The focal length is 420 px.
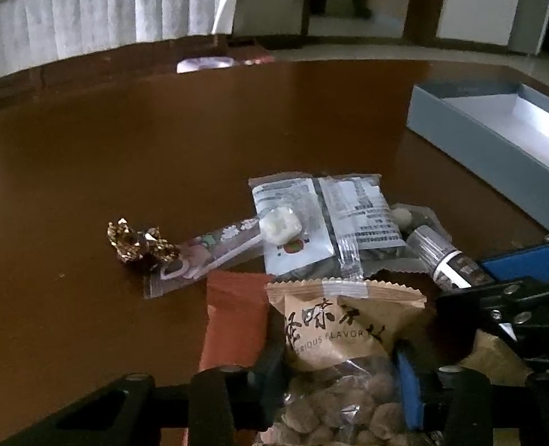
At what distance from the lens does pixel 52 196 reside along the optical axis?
28.5 centimetres

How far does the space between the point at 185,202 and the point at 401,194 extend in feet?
0.490

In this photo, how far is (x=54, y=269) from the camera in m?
0.229

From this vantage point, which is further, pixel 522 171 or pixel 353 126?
pixel 353 126

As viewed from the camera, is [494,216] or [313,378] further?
[494,216]

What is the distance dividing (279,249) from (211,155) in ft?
0.415

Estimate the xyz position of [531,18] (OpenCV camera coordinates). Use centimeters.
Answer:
(223.3, -192.2, 301.8)

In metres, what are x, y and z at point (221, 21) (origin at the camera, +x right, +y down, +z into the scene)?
(-0.263, -0.904, 1.760)

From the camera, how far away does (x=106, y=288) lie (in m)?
0.219

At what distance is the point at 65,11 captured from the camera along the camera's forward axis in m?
1.477

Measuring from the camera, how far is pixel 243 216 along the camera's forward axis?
26.7cm

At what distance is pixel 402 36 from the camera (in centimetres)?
299.8

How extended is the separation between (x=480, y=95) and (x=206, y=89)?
0.290 metres

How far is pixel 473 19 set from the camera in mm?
2797

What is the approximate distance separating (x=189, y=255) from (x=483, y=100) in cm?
35.1

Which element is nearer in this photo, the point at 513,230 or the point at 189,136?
the point at 513,230

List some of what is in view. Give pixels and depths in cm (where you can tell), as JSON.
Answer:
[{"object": "small gold foil-wrapped candy", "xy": [139, 241], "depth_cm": 23.3}, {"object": "flat red-orange sachet", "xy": [235, 321], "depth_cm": 20.1}, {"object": "clear-wrapped white lollipop", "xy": [243, 242]}, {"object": "grey printed foil pouch", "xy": [328, 219], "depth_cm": 22.9}, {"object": "brown wooden counter", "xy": [52, 146], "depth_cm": 34.4}]

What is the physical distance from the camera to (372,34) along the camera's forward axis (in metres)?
3.001
